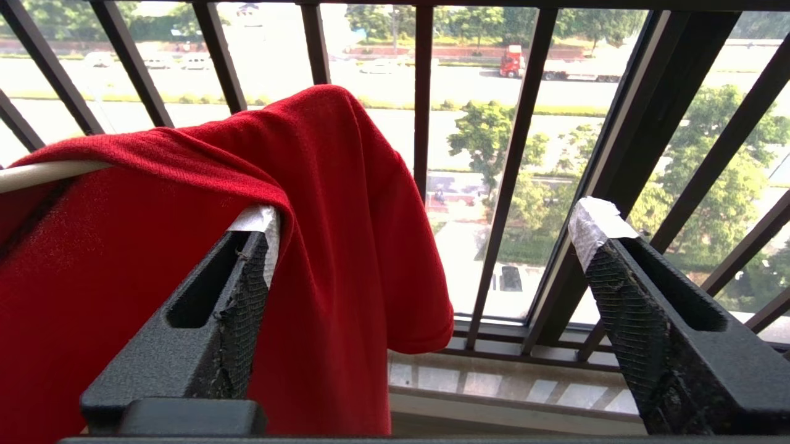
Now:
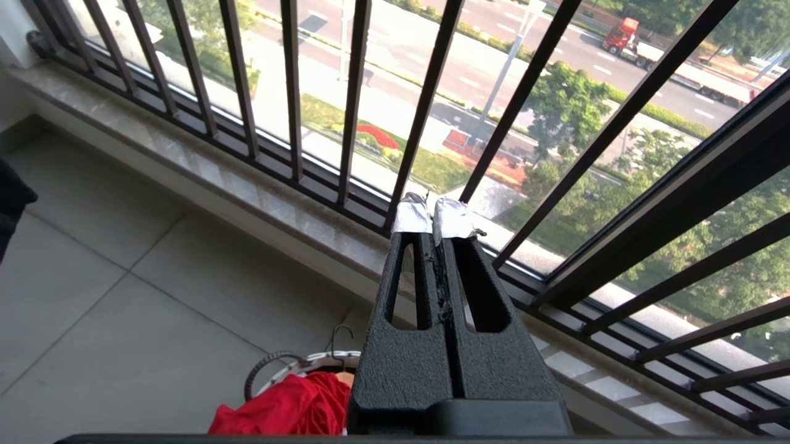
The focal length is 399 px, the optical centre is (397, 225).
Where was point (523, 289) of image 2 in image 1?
[509, 341]
